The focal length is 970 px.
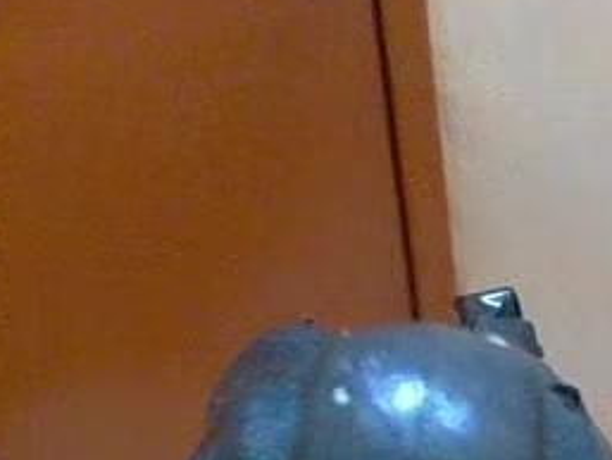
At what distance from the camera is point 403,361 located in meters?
0.07

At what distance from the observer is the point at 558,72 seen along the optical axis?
0.66m

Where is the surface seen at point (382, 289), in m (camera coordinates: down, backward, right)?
(0.047, -0.766, 0.060)

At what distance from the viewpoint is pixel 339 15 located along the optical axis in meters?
0.69

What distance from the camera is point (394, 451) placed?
0.06 metres

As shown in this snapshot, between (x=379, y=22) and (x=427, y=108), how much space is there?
67mm

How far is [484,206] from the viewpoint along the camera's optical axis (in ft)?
2.34

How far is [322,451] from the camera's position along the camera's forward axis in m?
0.06

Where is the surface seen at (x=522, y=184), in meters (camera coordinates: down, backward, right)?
(-0.032, -0.699, 0.155)

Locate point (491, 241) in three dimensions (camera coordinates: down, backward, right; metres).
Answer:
(0.009, -0.724, 0.138)

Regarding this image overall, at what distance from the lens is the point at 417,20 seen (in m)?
0.67

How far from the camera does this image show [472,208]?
0.72 metres

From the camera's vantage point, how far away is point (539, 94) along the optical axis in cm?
66.9
